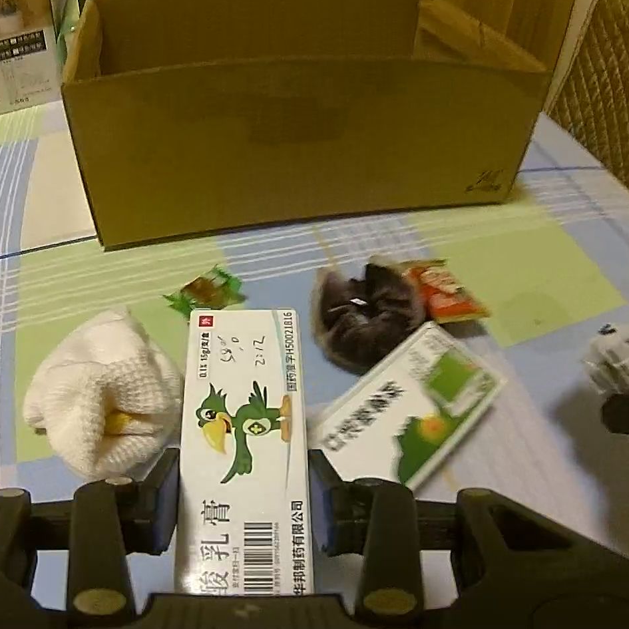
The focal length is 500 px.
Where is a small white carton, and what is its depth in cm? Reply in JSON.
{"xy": [242, 506], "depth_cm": 13.5}
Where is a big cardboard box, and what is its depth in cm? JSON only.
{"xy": [253, 101], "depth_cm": 26.9}
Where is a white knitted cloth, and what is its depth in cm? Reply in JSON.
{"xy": [105, 395], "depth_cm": 21.5}
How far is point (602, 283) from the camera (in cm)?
32.7
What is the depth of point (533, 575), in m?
0.059
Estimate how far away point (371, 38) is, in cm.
43.7
